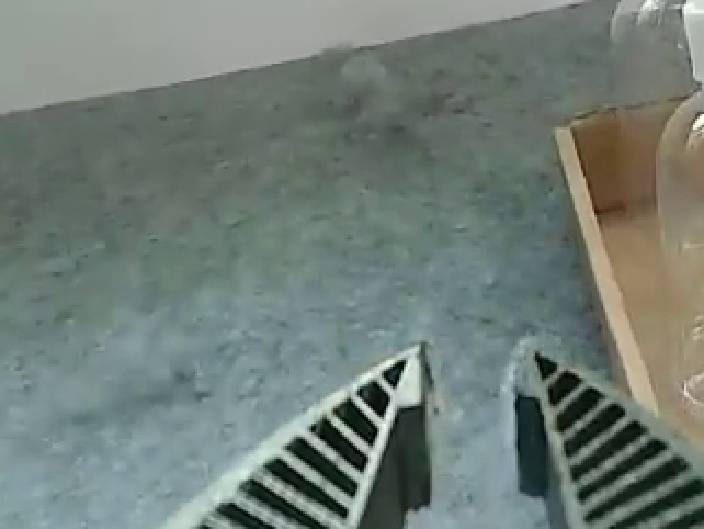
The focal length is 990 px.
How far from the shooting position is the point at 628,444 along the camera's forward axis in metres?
0.10

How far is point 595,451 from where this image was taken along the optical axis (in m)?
0.10

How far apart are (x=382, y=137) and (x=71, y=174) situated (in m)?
0.14

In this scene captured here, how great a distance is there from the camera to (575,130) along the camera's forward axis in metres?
0.32

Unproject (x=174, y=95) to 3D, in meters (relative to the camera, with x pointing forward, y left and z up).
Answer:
(0.474, 0.082, 0.079)

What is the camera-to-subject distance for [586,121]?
32.1 centimetres

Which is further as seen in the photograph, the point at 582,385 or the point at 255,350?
the point at 255,350

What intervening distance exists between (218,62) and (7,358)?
18.1 cm

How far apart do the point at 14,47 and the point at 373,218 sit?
20.6 centimetres

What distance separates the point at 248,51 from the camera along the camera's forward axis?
18.70 inches

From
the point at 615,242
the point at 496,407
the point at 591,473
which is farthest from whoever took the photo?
the point at 615,242

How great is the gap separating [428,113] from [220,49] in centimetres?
11.6

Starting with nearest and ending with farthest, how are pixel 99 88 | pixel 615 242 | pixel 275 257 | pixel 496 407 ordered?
pixel 496 407 → pixel 615 242 → pixel 275 257 → pixel 99 88

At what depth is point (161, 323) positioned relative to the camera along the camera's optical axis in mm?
358

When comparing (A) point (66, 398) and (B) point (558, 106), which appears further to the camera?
(B) point (558, 106)

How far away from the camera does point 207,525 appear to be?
0.10 m

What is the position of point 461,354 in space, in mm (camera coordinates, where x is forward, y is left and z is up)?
(314, -35, -29)

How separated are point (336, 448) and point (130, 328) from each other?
0.837 feet

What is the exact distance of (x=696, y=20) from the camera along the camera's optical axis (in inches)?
8.11

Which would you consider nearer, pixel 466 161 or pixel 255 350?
pixel 255 350

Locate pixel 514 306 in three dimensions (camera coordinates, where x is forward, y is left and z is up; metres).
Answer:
(0.324, -0.053, -0.014)

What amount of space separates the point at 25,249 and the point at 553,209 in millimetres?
207

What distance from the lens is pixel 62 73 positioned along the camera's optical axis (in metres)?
0.48
